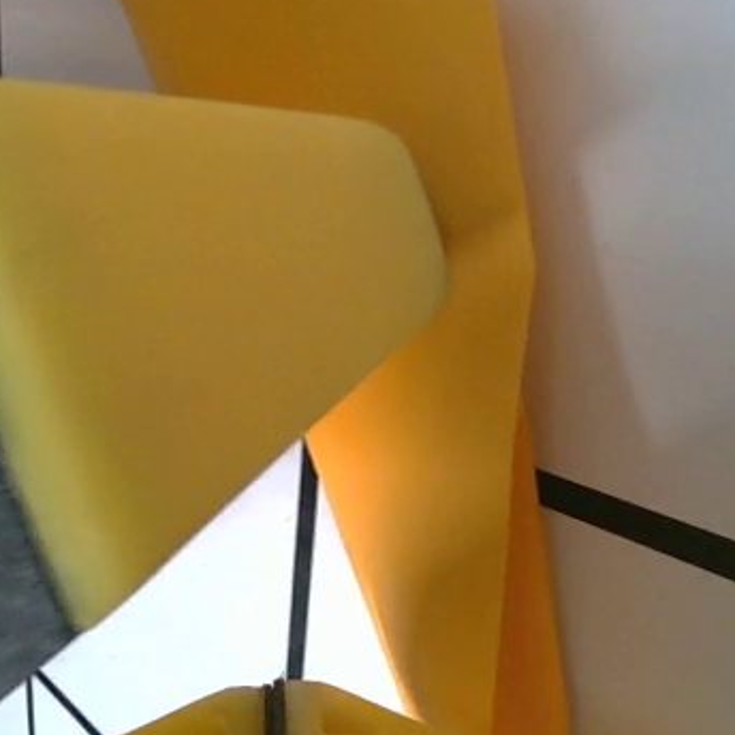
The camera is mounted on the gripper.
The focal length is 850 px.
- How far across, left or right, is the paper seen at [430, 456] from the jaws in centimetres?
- Right by 1.8 centimetres
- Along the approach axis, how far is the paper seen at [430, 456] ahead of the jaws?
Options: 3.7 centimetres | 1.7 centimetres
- 1.7 centimetres
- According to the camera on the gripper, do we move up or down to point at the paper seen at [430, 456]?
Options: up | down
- up
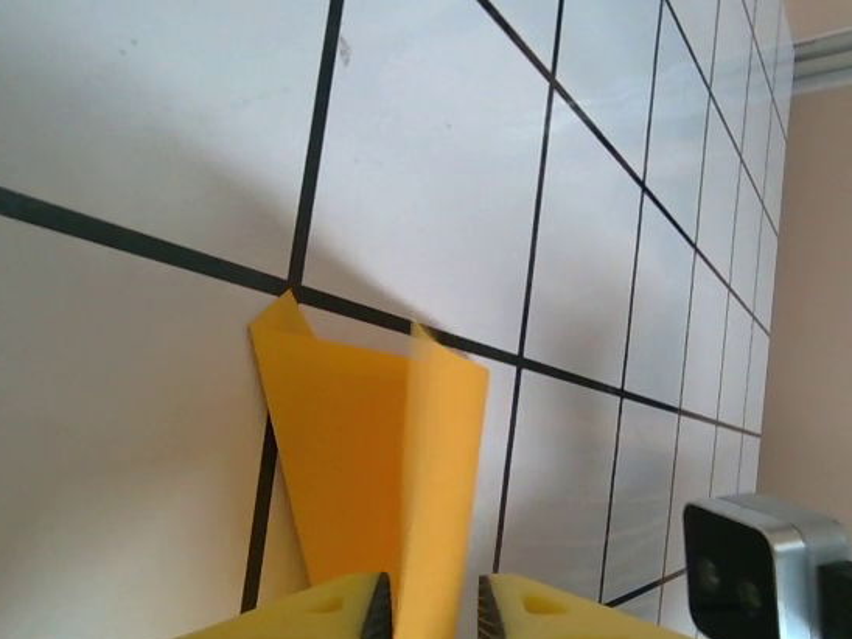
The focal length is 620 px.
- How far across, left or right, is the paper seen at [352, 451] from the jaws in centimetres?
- Left by 1.9 centimetres
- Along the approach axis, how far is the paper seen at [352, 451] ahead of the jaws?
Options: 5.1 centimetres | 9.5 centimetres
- 5.1 centimetres
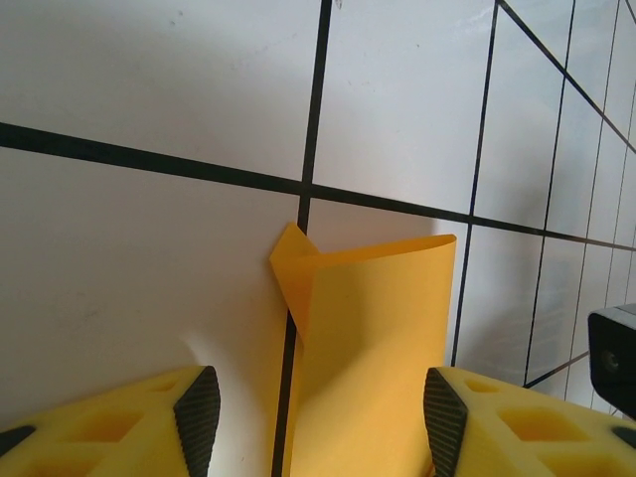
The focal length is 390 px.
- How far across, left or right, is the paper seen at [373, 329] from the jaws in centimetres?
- Right by 1.4 centimetres
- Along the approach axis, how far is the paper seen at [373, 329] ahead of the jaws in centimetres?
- 1.8 centimetres
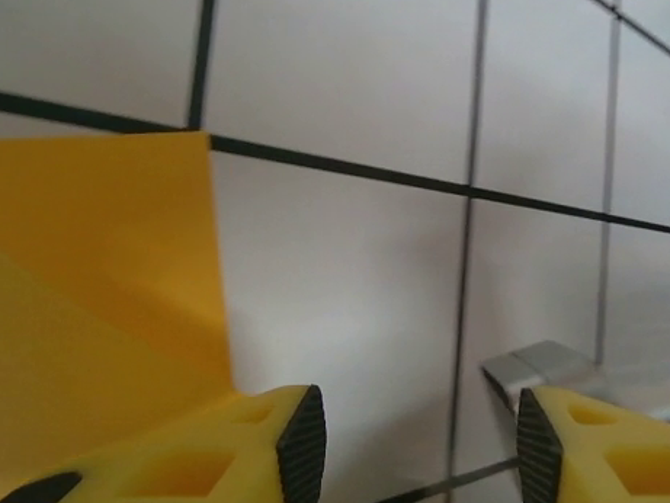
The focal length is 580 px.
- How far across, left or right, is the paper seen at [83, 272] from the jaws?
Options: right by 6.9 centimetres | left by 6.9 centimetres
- left by 6.9 centimetres
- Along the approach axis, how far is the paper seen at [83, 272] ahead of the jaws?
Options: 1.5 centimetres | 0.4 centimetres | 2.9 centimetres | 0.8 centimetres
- 2.9 centimetres
